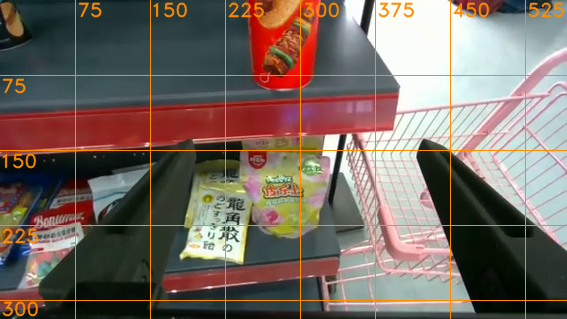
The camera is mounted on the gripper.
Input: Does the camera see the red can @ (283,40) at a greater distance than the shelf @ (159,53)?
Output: No.
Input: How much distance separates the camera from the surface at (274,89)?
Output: ~34.3 centimetres.
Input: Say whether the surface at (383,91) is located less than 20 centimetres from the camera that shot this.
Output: No.
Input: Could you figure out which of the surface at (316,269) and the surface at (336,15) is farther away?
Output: The surface at (316,269).
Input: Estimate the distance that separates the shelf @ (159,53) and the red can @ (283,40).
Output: ~18.5 centimetres.
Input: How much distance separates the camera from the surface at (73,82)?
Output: ~34.6 centimetres.
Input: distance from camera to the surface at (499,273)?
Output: ~7.5 centimetres.
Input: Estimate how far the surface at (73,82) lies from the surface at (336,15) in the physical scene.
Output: ~38.1 centimetres.
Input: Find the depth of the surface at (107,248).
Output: ~7.1 centimetres.
